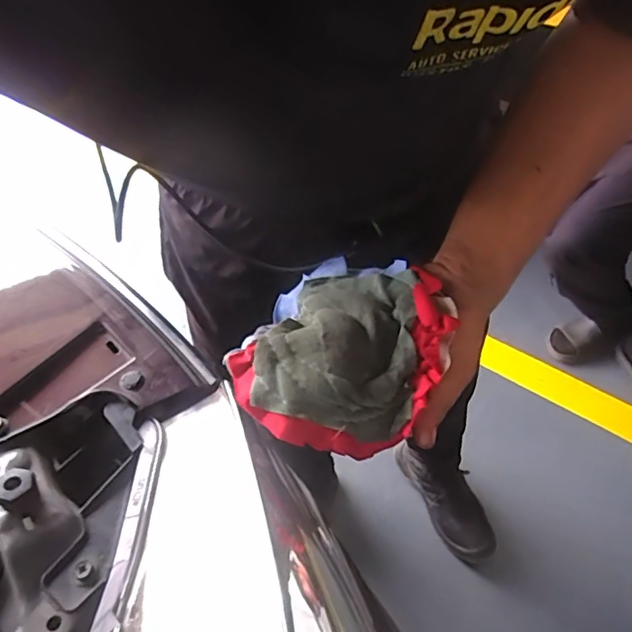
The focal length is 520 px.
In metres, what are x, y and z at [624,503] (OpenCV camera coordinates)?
(0.720, 0.438, 1.210)

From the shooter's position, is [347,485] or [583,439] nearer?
[347,485]

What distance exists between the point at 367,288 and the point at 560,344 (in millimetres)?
1171

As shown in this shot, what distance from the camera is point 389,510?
3.729 feet

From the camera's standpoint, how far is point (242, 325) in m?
0.609

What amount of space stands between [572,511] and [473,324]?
42.97 inches

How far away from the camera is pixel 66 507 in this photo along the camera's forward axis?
0.331m

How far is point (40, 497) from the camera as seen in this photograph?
0.332 m

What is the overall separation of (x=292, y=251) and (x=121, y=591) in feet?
1.098

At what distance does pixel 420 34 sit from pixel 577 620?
1.259m

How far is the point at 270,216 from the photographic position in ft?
1.674

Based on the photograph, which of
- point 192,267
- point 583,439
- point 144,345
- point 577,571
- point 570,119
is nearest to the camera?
point 570,119

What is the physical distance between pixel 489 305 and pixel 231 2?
1.106ft

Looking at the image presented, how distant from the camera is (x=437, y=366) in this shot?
353 millimetres

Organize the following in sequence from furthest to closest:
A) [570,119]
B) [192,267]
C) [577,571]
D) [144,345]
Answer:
[577,571] → [192,267] → [144,345] → [570,119]

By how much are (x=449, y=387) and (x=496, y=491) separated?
107.8 cm

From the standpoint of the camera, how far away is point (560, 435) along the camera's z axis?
131.4 cm

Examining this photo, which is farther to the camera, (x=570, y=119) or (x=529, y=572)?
(x=529, y=572)

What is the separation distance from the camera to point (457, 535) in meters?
1.070

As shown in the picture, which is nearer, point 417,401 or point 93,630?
point 93,630

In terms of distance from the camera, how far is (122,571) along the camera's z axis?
0.288 m

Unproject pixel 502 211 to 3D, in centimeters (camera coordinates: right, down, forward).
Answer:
(14.1, -7.9, 39.1)

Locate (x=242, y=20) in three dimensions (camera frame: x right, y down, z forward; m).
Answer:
(-0.065, -0.259, 0.454)
